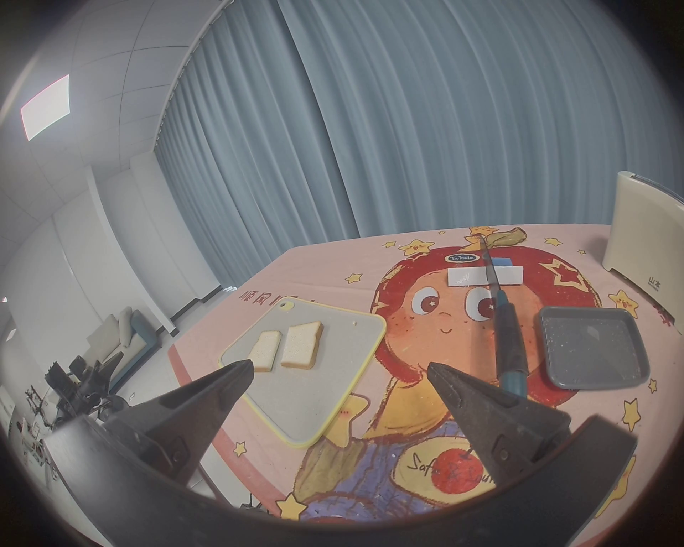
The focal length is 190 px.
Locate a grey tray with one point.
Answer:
[591, 346]

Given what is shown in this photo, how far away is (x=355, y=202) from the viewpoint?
1.000 meters

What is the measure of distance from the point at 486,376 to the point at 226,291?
138.17 inches

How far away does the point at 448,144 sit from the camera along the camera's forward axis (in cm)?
65.9

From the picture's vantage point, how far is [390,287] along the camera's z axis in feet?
1.047

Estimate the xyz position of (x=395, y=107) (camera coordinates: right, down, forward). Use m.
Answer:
(0.251, -0.795, 0.675)

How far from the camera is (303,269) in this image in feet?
1.724

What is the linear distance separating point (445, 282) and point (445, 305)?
55mm

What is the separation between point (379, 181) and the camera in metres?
0.903

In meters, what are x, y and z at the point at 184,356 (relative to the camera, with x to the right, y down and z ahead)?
(-0.368, 0.192, 0.325)

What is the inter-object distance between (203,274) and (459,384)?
3768mm

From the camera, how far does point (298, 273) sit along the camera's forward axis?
1.664 ft

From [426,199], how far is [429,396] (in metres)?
0.925

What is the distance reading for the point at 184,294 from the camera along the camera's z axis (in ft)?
9.036

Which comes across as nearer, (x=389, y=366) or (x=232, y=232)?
(x=389, y=366)

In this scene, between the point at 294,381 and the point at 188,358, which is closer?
the point at 294,381

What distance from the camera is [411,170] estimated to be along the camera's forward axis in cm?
83.2

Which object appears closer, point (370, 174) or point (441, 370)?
point (441, 370)
